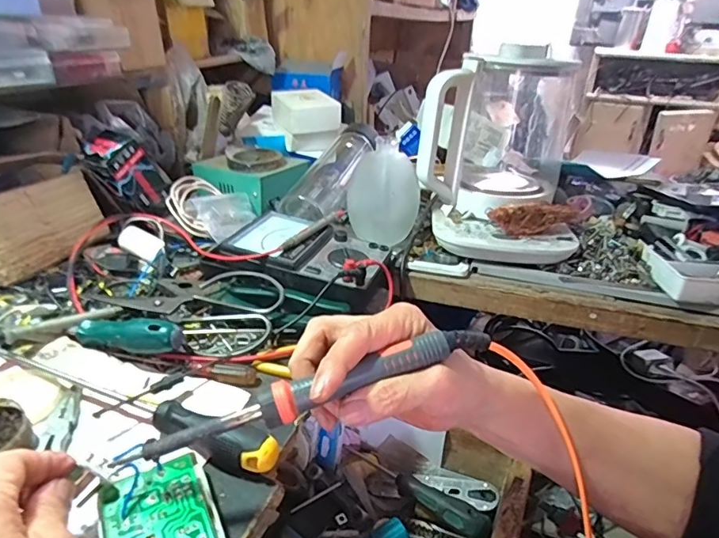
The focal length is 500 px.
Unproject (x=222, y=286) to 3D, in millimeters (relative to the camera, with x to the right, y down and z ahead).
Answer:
(-140, 18, 503)

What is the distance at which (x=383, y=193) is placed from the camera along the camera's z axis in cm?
58.1

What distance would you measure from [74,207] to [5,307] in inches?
5.14

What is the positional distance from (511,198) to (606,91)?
2270 mm

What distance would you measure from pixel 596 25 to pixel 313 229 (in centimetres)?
254.4

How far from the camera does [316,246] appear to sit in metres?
0.550

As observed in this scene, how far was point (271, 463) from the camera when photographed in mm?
332

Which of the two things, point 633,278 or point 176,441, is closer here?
point 176,441

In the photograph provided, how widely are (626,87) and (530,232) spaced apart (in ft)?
7.739

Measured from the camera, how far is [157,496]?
0.294m

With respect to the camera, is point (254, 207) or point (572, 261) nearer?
point (572, 261)

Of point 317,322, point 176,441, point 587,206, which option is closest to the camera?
point 176,441

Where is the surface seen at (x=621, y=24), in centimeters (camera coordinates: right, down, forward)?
(125.9, -117.1, 242.9)

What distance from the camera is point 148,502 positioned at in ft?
0.957

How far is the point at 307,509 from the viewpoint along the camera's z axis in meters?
0.494

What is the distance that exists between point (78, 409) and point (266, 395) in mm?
145

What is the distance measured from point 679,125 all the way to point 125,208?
2.667 m

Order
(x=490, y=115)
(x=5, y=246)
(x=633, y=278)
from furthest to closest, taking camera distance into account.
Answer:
(x=490, y=115), (x=633, y=278), (x=5, y=246)

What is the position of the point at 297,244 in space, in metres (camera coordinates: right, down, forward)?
(-0.067, -0.027, 0.534)

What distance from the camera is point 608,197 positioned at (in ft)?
2.170

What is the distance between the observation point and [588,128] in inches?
99.63

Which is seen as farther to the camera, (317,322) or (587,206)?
(587,206)

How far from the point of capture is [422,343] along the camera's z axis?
309 millimetres
